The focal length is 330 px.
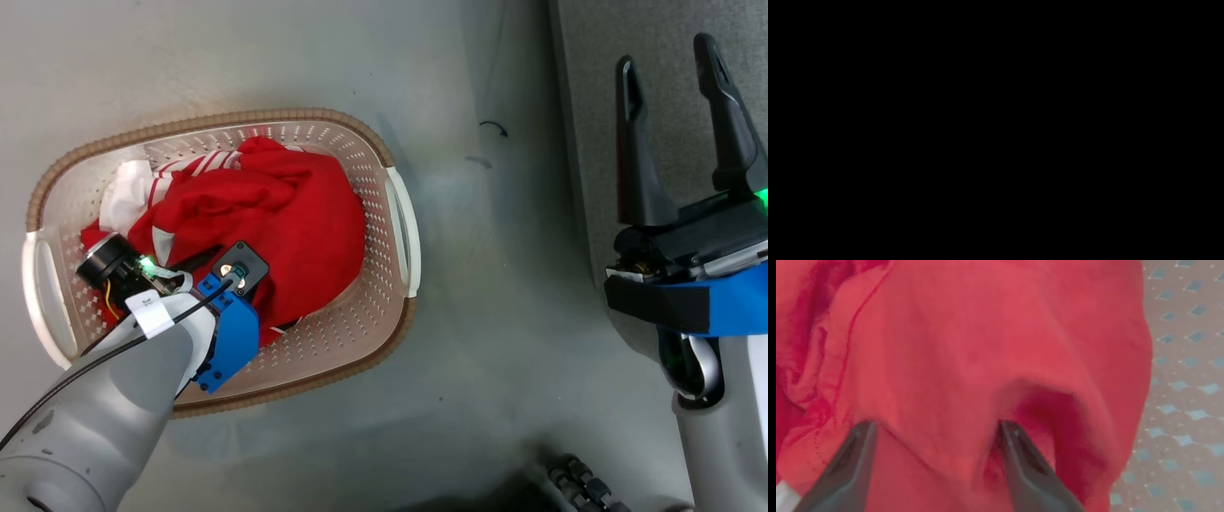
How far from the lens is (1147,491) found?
143mm

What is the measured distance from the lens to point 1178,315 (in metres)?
0.165

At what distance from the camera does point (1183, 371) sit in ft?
0.502

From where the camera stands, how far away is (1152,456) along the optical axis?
0.490ft

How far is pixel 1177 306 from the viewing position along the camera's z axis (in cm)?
16.5

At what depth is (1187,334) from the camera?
0.519ft

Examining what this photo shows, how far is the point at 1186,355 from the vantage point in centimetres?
15.5

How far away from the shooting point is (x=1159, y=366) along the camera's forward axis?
0.164 m

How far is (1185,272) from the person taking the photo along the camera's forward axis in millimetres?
162
